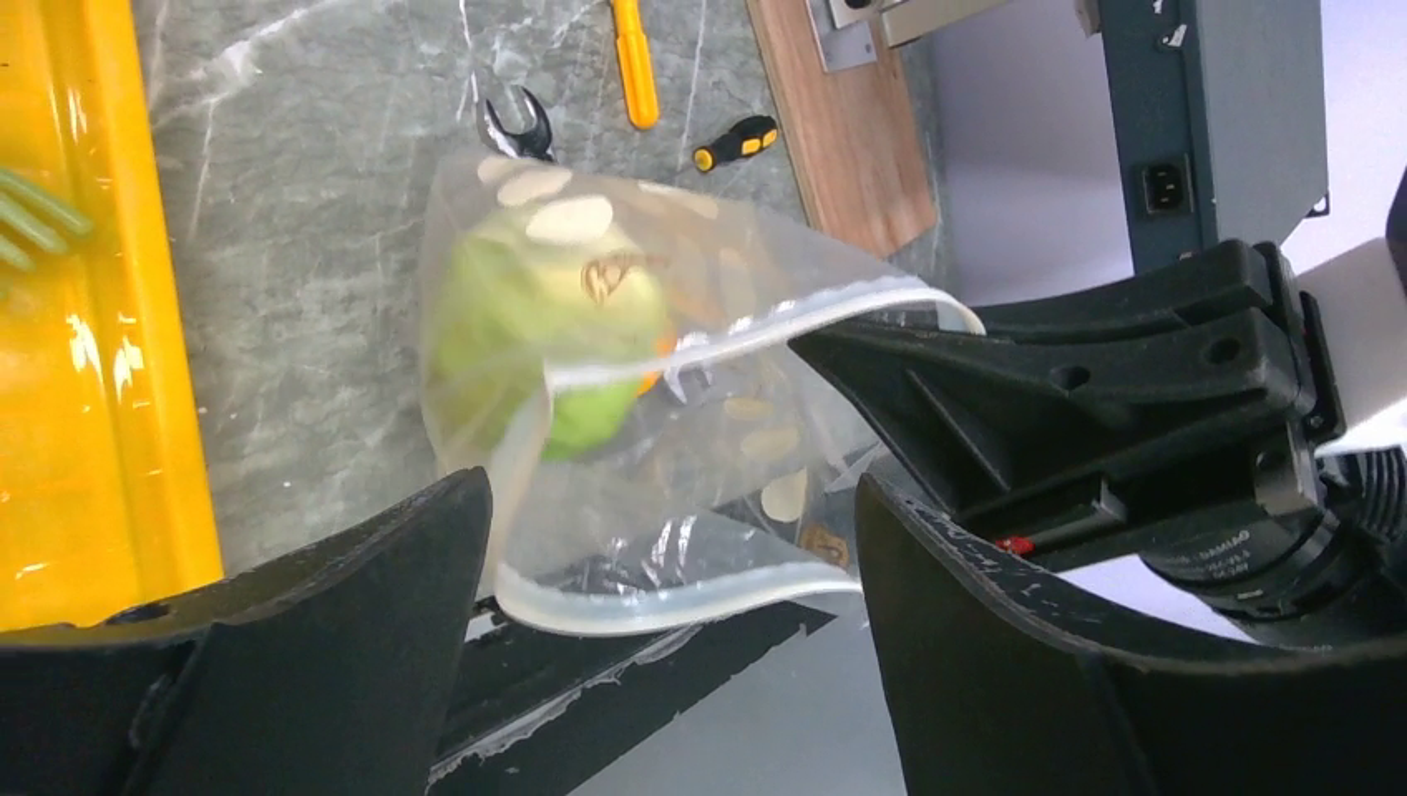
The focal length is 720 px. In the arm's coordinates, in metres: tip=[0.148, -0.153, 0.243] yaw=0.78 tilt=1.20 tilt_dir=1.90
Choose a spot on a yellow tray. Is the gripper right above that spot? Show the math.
Yellow tray: pixel (110, 546)
Spot straight below the gripper: (280, 477)
Error right in the picture ~ -0.056 m
Error up in the picture ~ -0.026 m
Picture right, in the arm's axes = (cos(yaw), sin(yaw)) = (cos(0.78), sin(0.78)) = (0.711, 0.703)
Picture up, in the arm's axes = (-sin(yaw), cos(yaw)) = (-0.703, 0.711)
Move = error right * picture right + error up * picture up = -0.056 * (0.711, 0.703) + (-0.026) * (-0.703, 0.711) = (-0.022, -0.058) m
Target = tip + move = (0.148, -0.153) + (-0.022, -0.058) = (0.126, -0.211) m
Distance to move = sqrt((-0.022)**2 + (-0.058)**2) = 0.062 m
Lined up (within 0.02 m)? 0.062 >= 0.02, so no
